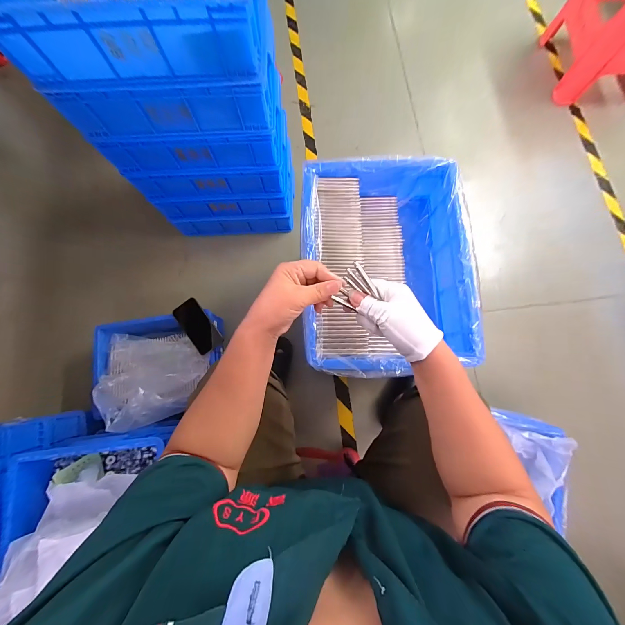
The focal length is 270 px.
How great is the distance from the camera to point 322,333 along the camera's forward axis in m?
0.484

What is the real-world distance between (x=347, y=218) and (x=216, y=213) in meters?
0.501

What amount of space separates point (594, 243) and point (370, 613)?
1252mm

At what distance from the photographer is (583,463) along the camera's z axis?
936 millimetres

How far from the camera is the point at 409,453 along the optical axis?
0.422 meters

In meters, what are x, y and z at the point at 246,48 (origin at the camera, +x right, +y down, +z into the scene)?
(-0.104, -0.419, 0.427)

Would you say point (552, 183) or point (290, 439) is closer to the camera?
point (290, 439)

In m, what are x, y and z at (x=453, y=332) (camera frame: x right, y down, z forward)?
(0.275, 0.039, 0.524)

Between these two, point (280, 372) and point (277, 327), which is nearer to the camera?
point (277, 327)

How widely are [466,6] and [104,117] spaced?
151.4 centimetres

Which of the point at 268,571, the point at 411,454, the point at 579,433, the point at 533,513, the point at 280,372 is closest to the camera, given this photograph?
the point at 268,571

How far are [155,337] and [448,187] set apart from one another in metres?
0.860

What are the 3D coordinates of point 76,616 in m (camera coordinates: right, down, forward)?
(-0.128, 0.165, 0.146)

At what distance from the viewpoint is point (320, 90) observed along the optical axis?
105.2cm

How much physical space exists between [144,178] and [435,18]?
4.662 ft

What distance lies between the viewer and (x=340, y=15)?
944mm

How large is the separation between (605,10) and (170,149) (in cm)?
140.6

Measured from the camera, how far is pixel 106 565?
0.174 m

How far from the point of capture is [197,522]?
0.697 feet

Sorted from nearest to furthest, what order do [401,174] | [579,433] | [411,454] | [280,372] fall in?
[411,454]
[401,174]
[280,372]
[579,433]

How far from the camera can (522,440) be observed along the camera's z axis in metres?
0.744

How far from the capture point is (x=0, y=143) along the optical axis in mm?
1034

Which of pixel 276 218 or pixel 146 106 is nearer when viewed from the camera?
pixel 146 106
